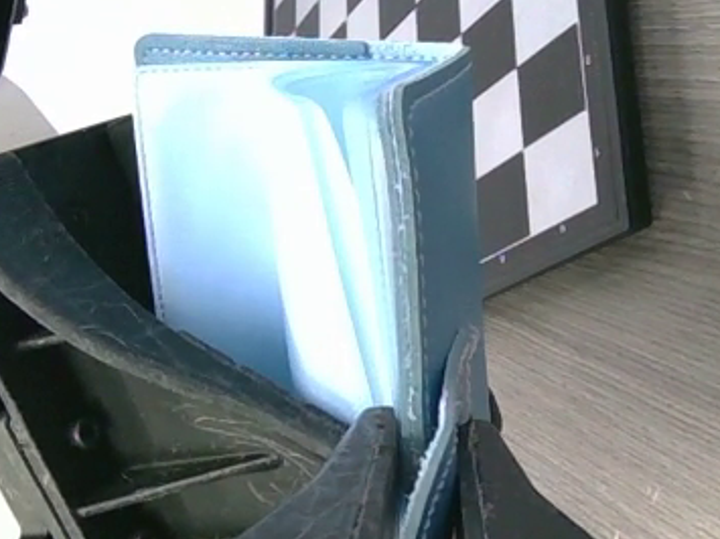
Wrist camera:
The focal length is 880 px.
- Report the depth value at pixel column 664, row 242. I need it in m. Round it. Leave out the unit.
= 0.29
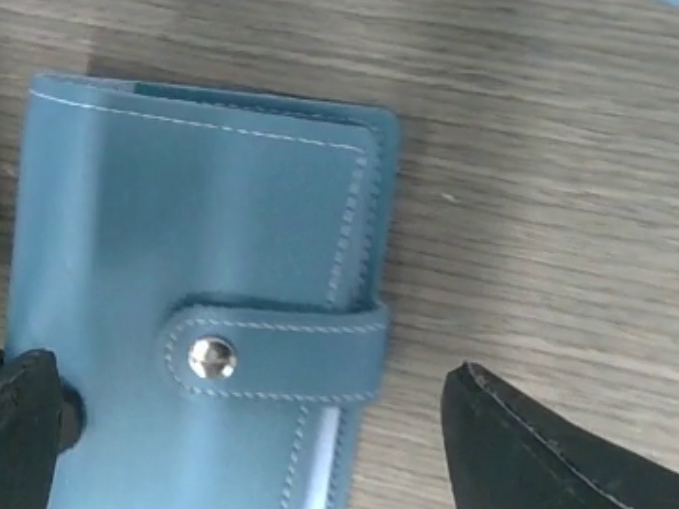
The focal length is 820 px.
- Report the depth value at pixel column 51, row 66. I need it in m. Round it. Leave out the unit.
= 0.19
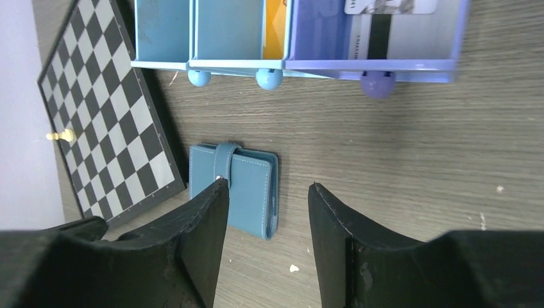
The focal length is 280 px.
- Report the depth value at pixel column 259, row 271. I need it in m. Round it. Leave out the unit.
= 0.28
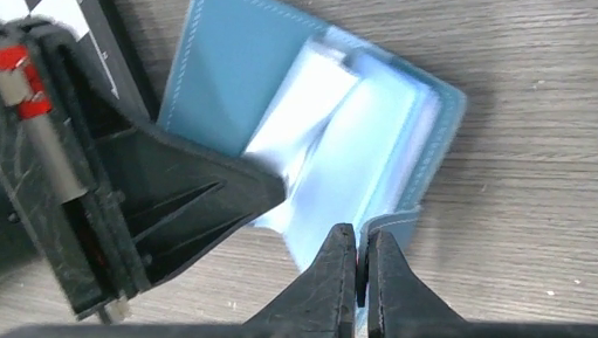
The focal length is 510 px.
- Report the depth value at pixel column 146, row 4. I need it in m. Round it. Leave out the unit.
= 0.30
